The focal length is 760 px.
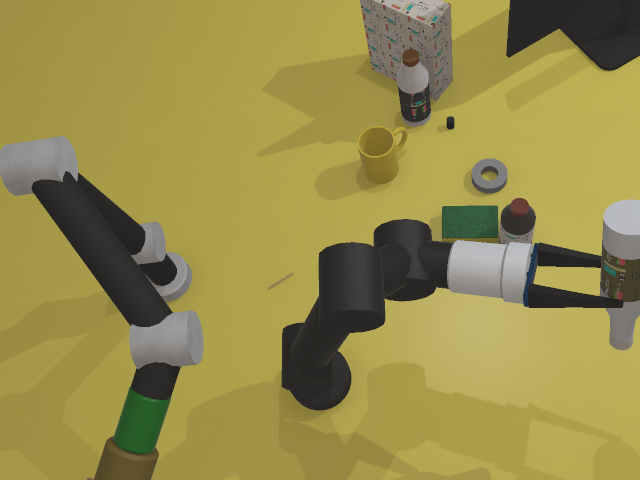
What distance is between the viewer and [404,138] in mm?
1458

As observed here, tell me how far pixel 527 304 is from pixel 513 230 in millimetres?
333

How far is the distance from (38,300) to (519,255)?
96.2 centimetres

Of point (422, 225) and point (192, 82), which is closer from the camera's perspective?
point (422, 225)

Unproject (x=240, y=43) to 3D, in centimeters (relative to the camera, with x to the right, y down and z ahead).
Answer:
(-17.7, -43.7, 169.4)

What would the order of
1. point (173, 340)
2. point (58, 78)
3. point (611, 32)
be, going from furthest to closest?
point (58, 78)
point (611, 32)
point (173, 340)

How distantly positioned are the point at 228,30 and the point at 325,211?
0.533 meters

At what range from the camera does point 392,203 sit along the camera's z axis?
4.757ft

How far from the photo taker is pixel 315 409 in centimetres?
128.9

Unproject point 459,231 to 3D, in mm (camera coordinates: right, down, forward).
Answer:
(251, -15, 1368)

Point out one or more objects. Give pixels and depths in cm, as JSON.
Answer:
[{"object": "bottle", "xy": [621, 269], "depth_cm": 89.8}]

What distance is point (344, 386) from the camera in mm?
1274

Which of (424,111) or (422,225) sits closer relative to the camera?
(422,225)

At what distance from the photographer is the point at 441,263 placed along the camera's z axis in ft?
3.325

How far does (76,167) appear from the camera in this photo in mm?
1025

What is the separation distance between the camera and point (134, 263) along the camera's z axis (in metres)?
0.982

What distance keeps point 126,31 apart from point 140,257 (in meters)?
0.717

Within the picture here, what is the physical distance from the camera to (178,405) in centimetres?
134.4
